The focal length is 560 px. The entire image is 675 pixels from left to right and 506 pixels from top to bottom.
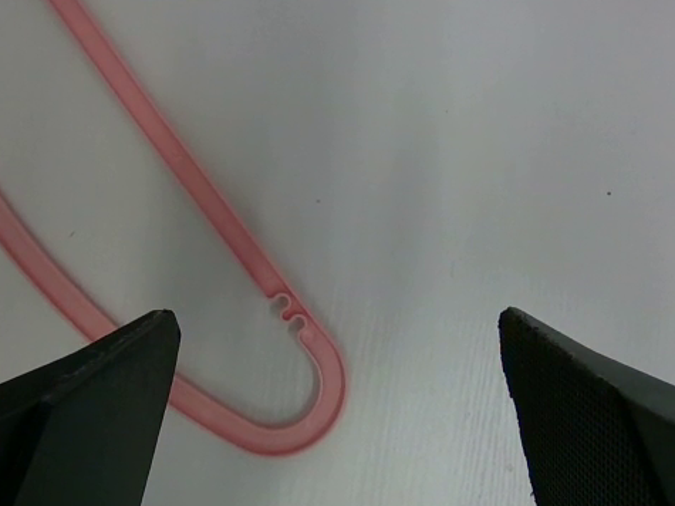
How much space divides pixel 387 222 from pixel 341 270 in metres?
0.038

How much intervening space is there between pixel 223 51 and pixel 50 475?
0.275 meters

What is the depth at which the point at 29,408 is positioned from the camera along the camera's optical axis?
0.083 metres

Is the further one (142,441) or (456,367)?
(456,367)

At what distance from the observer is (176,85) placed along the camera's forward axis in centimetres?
31.2

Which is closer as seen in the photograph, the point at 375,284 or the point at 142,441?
the point at 142,441

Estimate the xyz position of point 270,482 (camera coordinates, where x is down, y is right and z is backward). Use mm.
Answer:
(126, -37, -303)

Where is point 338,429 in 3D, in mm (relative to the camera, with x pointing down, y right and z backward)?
(98, 1, -308)

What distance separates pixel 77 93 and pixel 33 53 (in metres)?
0.034

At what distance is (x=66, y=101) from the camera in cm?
30.7

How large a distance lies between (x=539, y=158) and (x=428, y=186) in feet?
0.225

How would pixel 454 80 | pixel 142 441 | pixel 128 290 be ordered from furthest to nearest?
pixel 454 80 > pixel 128 290 > pixel 142 441

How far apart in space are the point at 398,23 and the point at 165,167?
0.158 metres

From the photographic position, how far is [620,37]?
33.5 cm

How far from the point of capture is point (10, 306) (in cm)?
29.7

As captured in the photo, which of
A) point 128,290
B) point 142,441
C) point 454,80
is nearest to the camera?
point 142,441

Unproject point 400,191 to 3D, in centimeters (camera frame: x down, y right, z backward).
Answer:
(-3.5, 3.6, -31.9)

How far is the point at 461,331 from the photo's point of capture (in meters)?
0.317

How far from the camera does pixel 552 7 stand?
13.09 inches

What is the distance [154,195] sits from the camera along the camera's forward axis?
30.7cm

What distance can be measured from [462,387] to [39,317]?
237 mm

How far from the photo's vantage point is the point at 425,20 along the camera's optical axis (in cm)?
32.6

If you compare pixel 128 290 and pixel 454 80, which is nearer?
pixel 128 290
